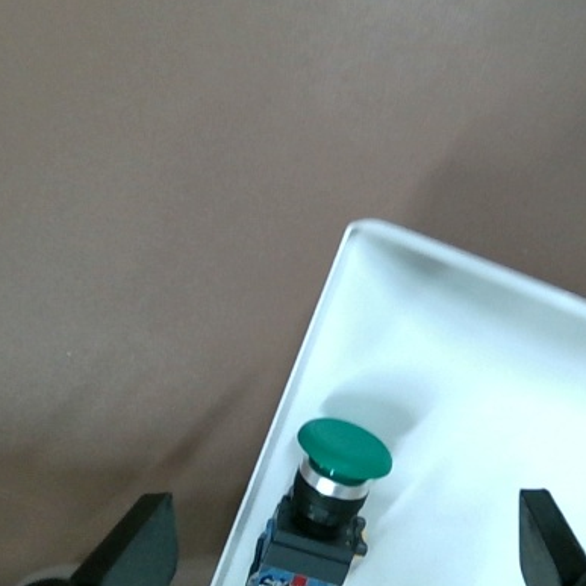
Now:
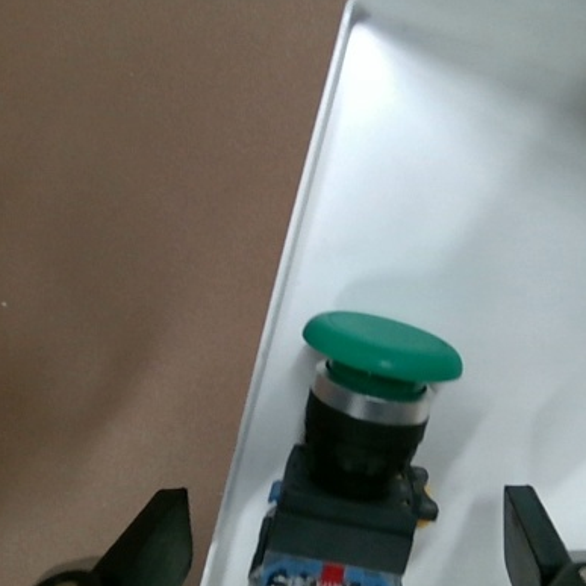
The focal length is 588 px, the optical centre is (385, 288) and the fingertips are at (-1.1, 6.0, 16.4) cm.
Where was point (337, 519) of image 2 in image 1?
[305, 550]
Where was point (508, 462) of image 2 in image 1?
[418, 513]
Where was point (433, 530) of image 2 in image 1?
[363, 560]
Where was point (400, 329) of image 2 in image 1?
[357, 437]
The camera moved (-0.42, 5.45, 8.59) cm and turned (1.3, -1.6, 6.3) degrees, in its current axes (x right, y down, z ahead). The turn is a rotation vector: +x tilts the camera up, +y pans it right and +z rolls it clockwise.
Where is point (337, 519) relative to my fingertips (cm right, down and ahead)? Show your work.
Match in image 1: (305, 550)
Lens distortion: small
Without the rotation = (305, 550) rotated by (-1.3, 1.6, -6.3) degrees = (351, 572)
Disparity in y = 572 - 519 = 53 px
Pixels from centre = 572 - 288 = 284 px
Depth = (focal length * move down - pixels from centre * move ahead) / disparity = (588 * 5.45 - 284 * 8.59) / 53 = (3204.6 - 2439.56) / 53 = 765.04 / 53 = 14.4 cm
Right of the camera = (x - centre x) * depth / focal length = (337 - 385) * 14.4 / 588 = -1.2 cm
Down from the camera = (y - centre y) * depth / focal length = (519 - 288) * 14.4 / 588 = 5.7 cm
From the fingertips = (right, down, depth) - fingertips = (-1.2, 5.7, 14.4) - (-1.1, 6.0, 16.4) = (-0.1, -0.3, -2.0) cm
Is that point where the fingertips would close? yes
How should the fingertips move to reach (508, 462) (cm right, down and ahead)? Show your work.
Match in image 1: (418, 513)
Lens distortion: small
Without the rotation = (418, 513) rotated by (-1.3, 1.6, -6.3) degrees = (460, 523)
Disparity in y = 523 - 462 = 61 px
Pixels from centre = 523 - 288 = 235 px
Depth = (focal length * move down - pixels from centre * move ahead) / disparity = (588 * 5.45 - 235 * 8.59) / 61 = (3204.6 - 2018.65) / 61 = 1185.95 / 61 = 19.4 cm
Right of the camera = (x - centre x) * depth / focal length = (508 - 385) * 19.4 / 588 = 4.1 cm
Down from the camera = (y - centre y) * depth / focal length = (462 - 288) * 19.4 / 588 = 5.7 cm
From the fingertips = (right, down, depth) - fingertips = (4.1, 5.7, 19.4) - (-1.1, 6.0, 16.4) = (5.2, -0.3, 3.0) cm
Is that point where the fingertips would close? no
